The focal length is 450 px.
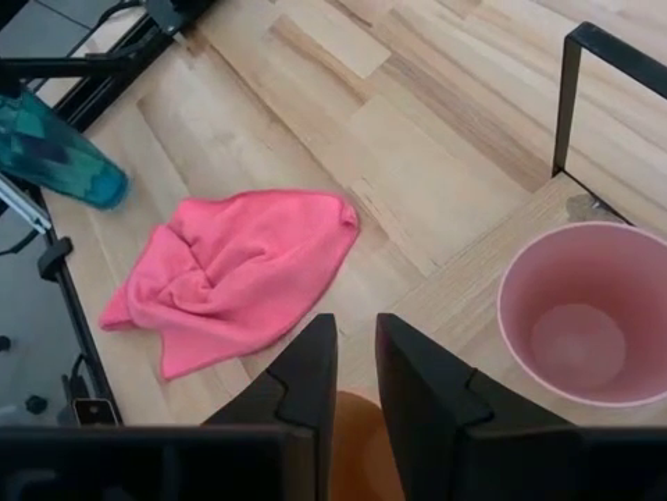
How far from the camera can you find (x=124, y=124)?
0.633 metres

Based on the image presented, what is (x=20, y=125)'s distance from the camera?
1.551 feet

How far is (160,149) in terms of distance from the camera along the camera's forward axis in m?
0.584

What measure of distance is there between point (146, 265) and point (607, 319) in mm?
417

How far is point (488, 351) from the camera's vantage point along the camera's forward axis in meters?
0.307

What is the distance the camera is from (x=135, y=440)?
35 mm

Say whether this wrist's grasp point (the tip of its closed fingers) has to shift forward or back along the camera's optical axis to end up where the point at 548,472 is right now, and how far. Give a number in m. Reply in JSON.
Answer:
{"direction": "back", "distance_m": 0.066}

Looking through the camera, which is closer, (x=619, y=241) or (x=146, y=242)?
(x=619, y=241)

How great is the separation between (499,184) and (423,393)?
0.352m

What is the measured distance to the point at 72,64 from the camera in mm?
603

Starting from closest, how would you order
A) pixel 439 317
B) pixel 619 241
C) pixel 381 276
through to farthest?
pixel 619 241
pixel 439 317
pixel 381 276

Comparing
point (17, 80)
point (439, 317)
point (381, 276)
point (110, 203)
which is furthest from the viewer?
point (110, 203)

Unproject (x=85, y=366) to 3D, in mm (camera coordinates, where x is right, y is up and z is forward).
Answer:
(-281, -132, 501)

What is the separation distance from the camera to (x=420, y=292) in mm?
341

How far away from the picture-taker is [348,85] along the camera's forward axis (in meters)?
0.496

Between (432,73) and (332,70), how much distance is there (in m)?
0.117

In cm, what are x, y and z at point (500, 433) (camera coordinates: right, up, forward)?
(2.0, -2.2, 5.4)

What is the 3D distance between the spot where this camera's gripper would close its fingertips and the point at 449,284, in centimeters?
23.8

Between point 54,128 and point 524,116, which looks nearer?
point 524,116

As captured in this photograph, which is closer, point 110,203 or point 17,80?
point 17,80

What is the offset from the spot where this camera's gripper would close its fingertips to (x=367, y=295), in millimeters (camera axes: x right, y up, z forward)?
(23, -21, 295)

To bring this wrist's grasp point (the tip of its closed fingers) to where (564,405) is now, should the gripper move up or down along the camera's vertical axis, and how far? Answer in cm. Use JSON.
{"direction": "down", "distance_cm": 7.6}

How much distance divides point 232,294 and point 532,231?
0.266 meters

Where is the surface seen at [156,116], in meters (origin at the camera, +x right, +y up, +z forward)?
(-0.242, 0.183, 0.610)

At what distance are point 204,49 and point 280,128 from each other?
0.208 m

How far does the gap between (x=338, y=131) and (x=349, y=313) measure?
0.645 ft

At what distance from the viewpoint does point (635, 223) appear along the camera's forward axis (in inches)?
13.61
